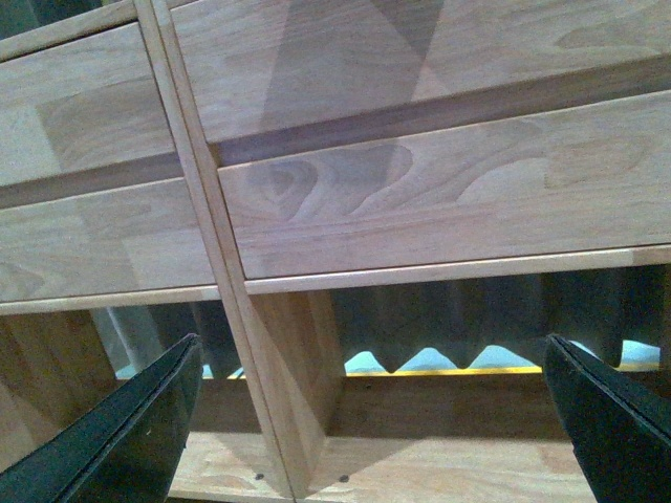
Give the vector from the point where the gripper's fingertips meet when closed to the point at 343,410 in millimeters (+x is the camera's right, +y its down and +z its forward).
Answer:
(8, 271, 690)

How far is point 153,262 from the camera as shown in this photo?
51.4 cm

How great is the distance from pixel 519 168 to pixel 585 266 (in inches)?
4.60

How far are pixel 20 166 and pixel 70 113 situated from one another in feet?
0.36

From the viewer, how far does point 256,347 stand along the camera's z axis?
52.1 cm

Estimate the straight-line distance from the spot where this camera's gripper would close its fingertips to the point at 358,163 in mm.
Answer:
323

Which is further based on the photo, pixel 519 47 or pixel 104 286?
pixel 104 286

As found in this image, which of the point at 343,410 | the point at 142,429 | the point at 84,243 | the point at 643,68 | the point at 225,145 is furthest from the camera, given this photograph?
the point at 343,410

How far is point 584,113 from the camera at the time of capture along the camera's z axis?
34.6cm

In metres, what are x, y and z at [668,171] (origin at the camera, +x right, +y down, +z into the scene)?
(0.280, -0.071, 0.348)

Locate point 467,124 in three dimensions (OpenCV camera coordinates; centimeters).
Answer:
(11.7, -11.7, 36.9)

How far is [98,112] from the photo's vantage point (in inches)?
17.50

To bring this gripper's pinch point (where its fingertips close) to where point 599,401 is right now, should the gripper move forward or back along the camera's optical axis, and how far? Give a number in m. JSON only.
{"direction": "back", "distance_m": 0.020}

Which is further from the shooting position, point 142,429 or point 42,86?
point 42,86

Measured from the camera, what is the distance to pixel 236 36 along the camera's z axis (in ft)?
1.25

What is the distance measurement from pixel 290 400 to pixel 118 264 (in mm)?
296

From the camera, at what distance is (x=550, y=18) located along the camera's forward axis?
0.32 m

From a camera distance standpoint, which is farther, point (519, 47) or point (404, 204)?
point (404, 204)

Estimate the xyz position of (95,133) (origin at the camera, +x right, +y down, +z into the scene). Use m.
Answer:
(-0.263, -0.135, 0.455)

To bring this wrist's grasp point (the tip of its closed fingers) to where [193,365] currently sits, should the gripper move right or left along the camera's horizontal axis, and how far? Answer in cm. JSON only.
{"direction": "left", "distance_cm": 4.0}

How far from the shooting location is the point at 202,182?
1.493 feet

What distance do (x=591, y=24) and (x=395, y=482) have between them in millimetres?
610

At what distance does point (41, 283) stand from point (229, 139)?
1.185 ft

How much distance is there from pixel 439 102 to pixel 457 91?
17 millimetres

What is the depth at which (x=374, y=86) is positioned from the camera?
0.37 metres

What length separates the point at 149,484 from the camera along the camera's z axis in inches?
3.09

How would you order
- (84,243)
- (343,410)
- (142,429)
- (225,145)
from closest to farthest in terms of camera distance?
(142,429), (225,145), (84,243), (343,410)
